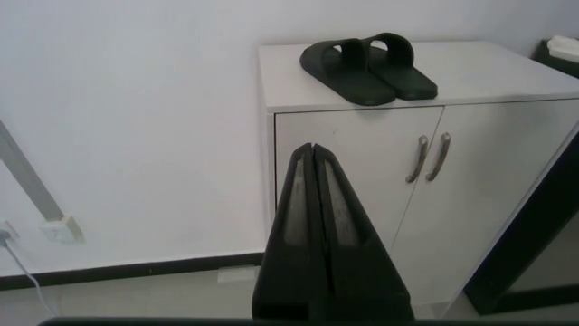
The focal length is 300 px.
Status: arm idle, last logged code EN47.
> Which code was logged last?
The last logged code was EN47.
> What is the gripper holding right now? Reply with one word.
Nothing
> Please identify which of the point at (228, 85) and the point at (127, 266) is nearest the camera. Reply in plain English.
The point at (228, 85) is closest.
> How far is the black slippers at pixel (370, 67) from me, looking through this camera in mm? A rough figure will do. Reply in plain English.
Close to 390 millimetres.
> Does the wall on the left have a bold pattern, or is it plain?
The wall is plain white with no bold pattern.
> Compute the depth of the point at (179, 282) in camera coordinates. (Unit: mm) A rough figure will do. Reply in plain English.
About 847 millimetres.
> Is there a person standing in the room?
No, nobody is visible.
> Need to know the nearer one: the point at (450, 277) or the point at (383, 123). Reply in plain English.
The point at (383, 123) is in front.
